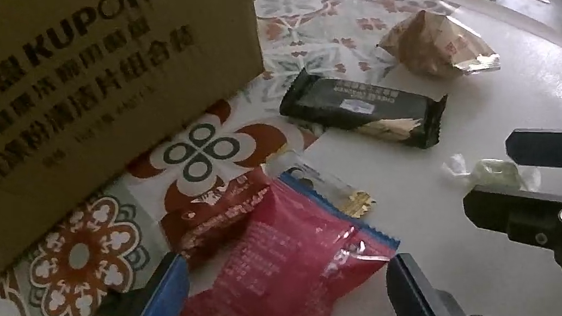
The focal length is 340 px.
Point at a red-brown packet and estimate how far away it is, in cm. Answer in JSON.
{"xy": [214, 217], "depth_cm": 13.5}
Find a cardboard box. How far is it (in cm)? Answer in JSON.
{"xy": [93, 23], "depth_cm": 12.1}
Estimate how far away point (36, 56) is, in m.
0.108
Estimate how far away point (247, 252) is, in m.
0.114
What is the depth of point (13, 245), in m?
0.138
